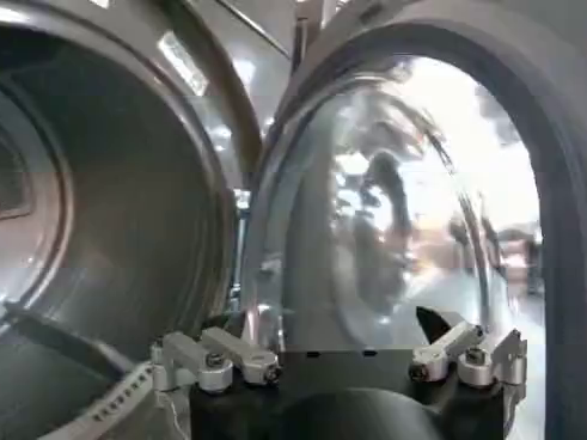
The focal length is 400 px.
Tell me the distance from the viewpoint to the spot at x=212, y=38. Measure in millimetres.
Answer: roughly 474 millimeters
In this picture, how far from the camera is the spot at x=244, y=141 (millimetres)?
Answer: roughly 549 millimeters
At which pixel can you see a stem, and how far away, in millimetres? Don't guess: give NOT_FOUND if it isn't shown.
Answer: NOT_FOUND
